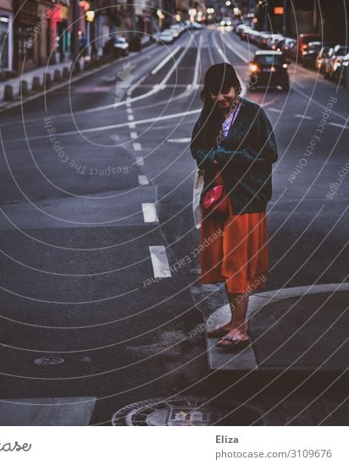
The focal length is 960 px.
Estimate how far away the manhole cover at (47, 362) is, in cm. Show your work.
Edges: (33, 361), (64, 361)
Real span ≈ 20.0 cm
Span in pixels = 64 - 33 = 31 px
Depth = focal length · real span / span in pixels = 960 · 20.0 / 31 = 619.4 cm
